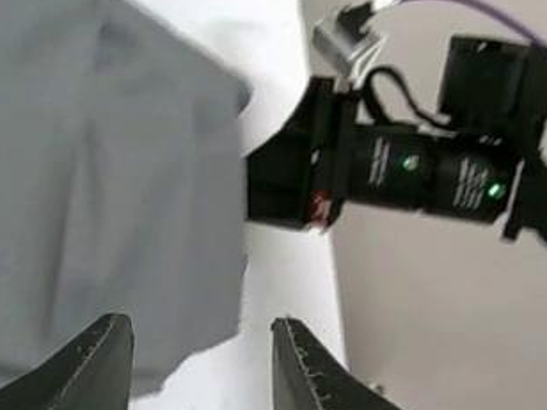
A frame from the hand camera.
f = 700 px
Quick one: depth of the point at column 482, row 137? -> about 45.8 cm
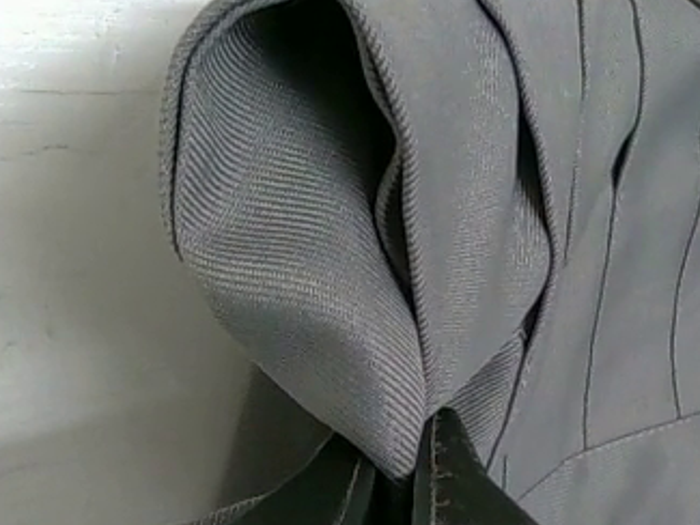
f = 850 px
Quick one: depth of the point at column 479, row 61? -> about 13.2 cm
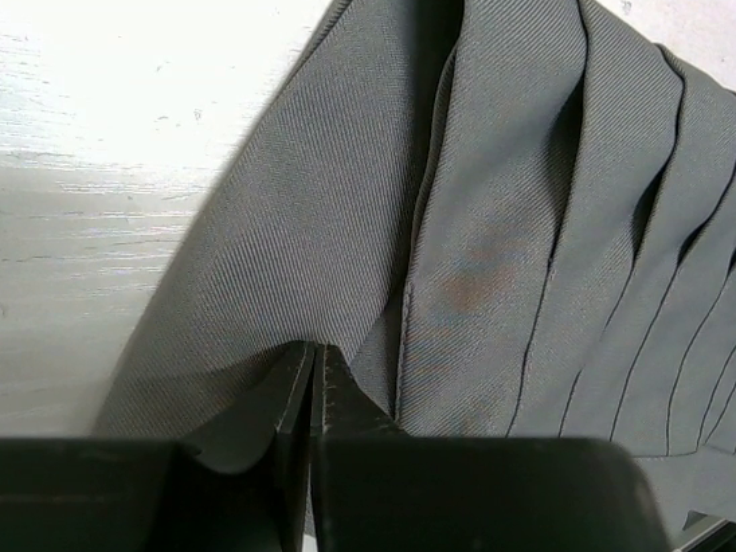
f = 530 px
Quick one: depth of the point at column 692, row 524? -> about 42.2 cm
